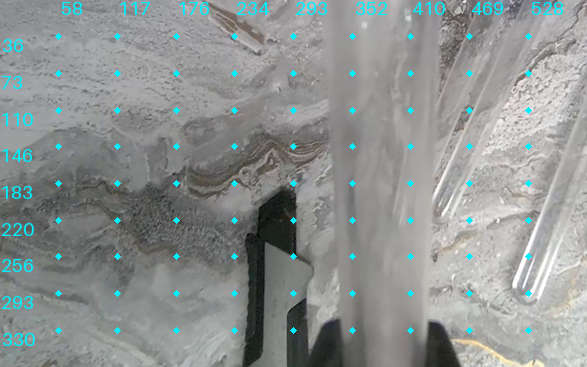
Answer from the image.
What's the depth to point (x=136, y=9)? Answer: 29.6 centimetres
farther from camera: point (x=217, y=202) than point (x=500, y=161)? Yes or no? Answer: yes
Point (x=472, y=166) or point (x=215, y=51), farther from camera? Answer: point (x=215, y=51)
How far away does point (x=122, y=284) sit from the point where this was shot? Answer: 27.5 centimetres
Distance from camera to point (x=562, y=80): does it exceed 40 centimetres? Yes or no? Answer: no
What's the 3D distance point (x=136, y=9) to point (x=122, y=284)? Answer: 15.2 centimetres
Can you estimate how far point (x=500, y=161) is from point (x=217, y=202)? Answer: 15.6 centimetres
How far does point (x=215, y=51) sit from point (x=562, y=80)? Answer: 20.4 centimetres
